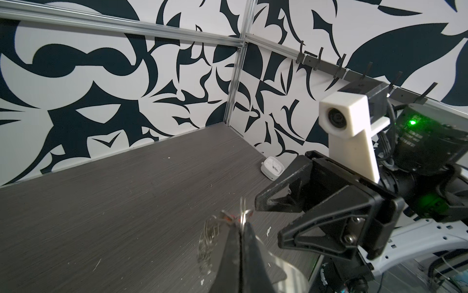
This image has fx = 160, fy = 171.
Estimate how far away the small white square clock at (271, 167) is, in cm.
75.2
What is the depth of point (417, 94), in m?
0.47
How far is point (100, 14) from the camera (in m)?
0.43
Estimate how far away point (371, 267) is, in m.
0.35
